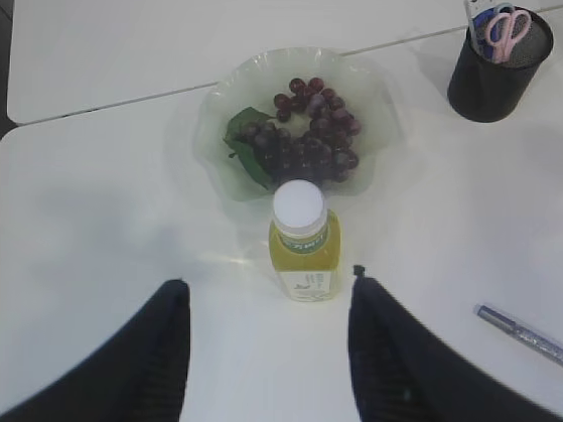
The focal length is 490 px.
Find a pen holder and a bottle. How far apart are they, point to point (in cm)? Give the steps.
Pen holder: at (485, 90), depth ≈ 53.9 cm
Bottle: at (304, 243), depth ≈ 37.8 cm
Gap across the image ≈ 25.6 cm
Depth gap = 53.9 - 37.8 = 16.1 cm
Straight-line distance = sqrt(gap across the image^2 + depth gap^2) = sqrt(25.6^2 + 16.1^2) = 30.2 cm
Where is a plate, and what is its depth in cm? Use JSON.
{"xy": [264, 77], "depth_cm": 61.7}
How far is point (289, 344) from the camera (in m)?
0.51
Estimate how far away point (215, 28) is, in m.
0.72
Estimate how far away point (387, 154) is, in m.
0.59
